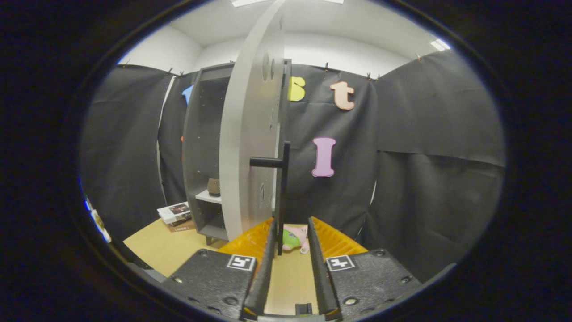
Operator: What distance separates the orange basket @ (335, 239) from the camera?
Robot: Approx. 0.103 m
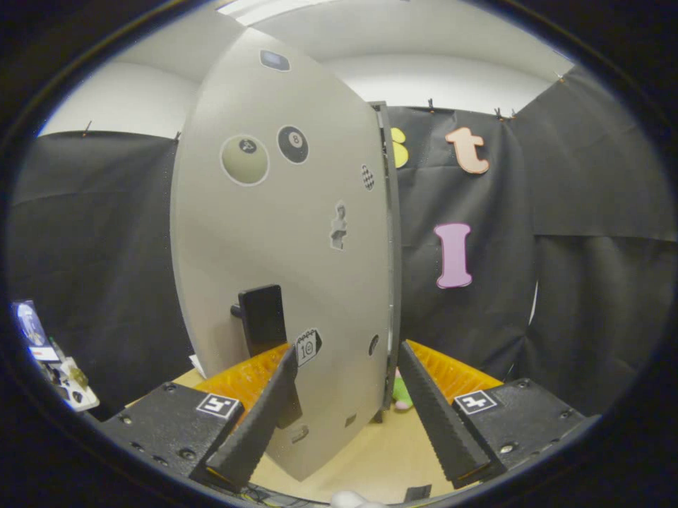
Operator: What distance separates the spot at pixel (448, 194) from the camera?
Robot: Approx. 0.888 m
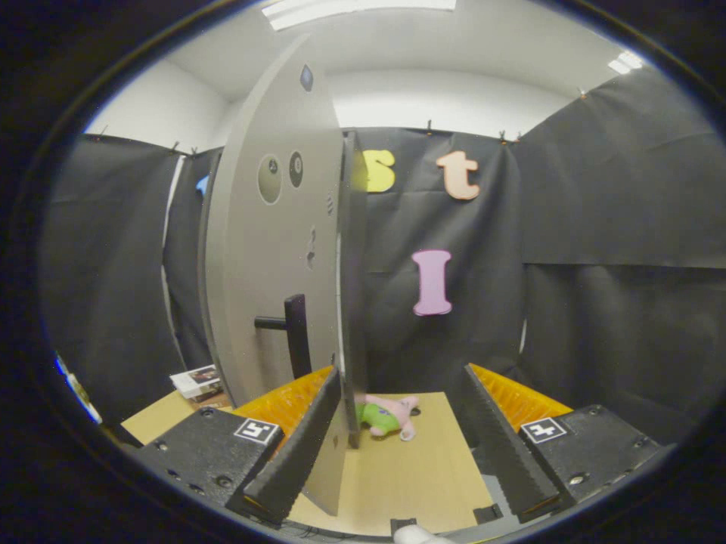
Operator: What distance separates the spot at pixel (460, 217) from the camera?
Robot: Approx. 0.986 m
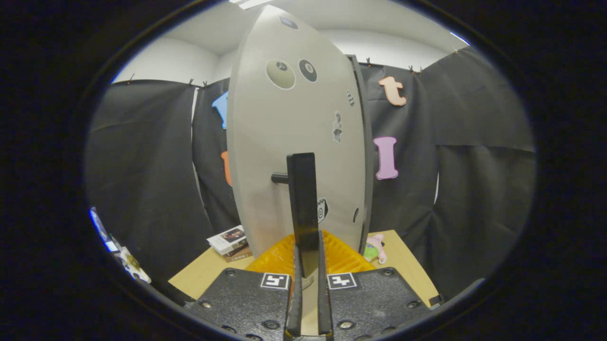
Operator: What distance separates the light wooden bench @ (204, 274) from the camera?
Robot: Approx. 0.466 m
